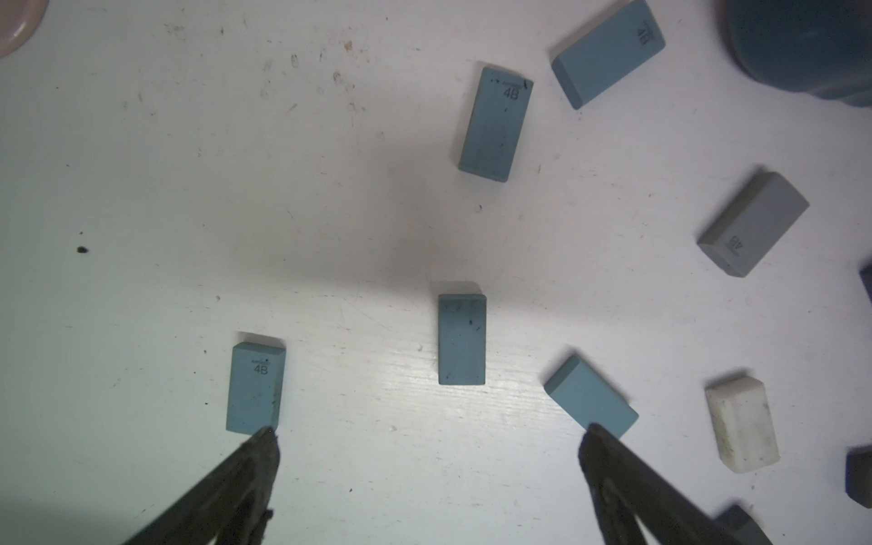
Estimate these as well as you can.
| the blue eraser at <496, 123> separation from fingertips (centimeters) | 12.8 |
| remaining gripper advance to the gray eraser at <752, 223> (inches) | 3.2 |
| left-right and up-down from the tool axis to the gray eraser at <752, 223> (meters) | right: 0.157; up: 0.039 |
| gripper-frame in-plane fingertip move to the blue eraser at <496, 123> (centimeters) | right: 3.0; up: 8.0 |
